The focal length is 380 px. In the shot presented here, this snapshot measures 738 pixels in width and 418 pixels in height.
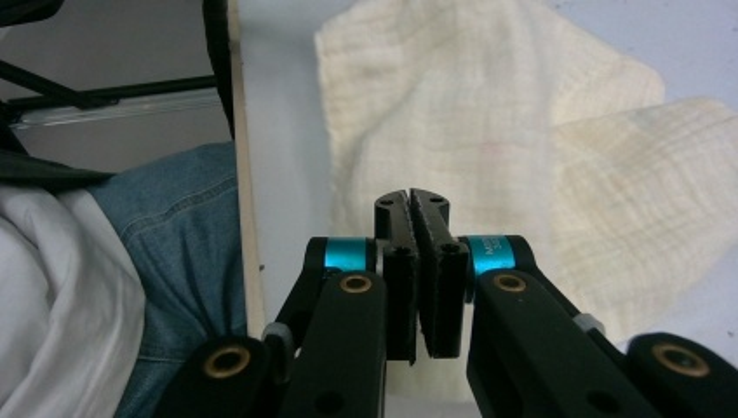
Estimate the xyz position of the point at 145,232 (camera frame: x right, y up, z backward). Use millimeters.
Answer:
(-181, -20, -305)

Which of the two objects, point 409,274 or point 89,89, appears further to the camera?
point 89,89

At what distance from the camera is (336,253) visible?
0.08 m

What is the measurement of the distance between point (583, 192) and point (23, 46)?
7.110ft

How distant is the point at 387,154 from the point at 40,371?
21.7 cm

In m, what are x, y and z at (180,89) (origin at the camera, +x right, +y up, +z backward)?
(-0.664, 0.418, -1.327)

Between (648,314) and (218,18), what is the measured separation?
0.36 metres

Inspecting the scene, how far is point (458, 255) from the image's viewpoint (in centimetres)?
7.6

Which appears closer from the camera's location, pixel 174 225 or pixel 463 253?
pixel 463 253

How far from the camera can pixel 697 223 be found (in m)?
0.20

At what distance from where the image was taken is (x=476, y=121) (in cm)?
22.6

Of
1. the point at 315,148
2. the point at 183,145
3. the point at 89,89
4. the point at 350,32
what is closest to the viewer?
the point at 315,148

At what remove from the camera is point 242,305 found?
0.32 meters

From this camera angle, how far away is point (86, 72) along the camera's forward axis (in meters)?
1.43

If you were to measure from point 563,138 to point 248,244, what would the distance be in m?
0.20

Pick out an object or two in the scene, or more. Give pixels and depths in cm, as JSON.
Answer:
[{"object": "cream cloth", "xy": [486, 148], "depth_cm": 21.4}]

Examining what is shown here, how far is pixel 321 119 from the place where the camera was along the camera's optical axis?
0.26 meters

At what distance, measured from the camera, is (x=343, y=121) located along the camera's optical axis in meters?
0.24
